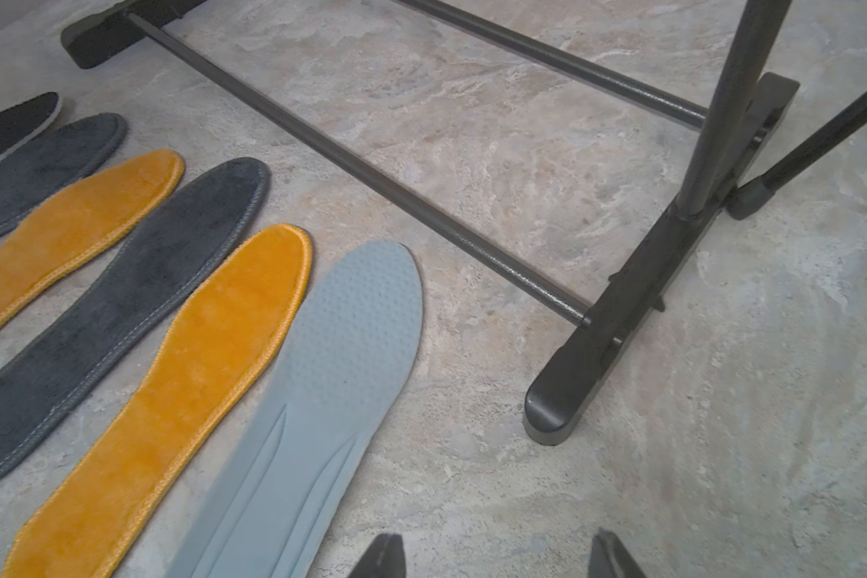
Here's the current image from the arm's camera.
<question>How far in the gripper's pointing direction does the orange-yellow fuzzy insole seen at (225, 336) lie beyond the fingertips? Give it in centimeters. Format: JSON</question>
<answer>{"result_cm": 17}</answer>
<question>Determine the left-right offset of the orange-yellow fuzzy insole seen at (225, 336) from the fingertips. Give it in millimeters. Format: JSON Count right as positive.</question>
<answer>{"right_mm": -174}</answer>
